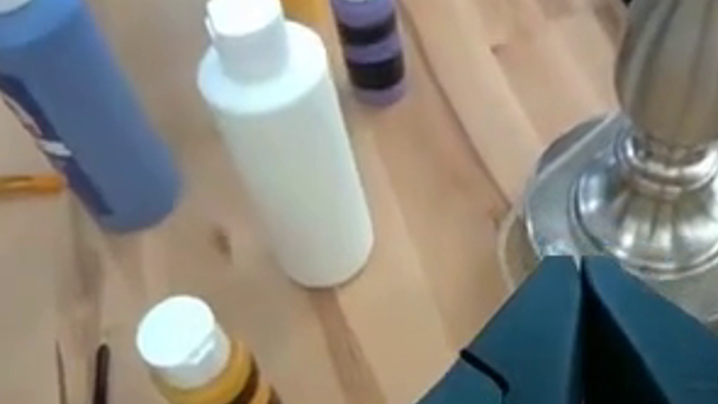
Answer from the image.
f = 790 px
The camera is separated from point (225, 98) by 306 millimetres.
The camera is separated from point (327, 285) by 406 millimetres.
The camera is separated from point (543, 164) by 390 millimetres.
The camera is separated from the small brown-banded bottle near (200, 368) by 295 millimetres.
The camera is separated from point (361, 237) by 395 millimetres.
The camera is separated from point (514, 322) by 82 millimetres.
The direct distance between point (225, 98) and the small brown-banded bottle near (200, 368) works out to 97 millimetres.
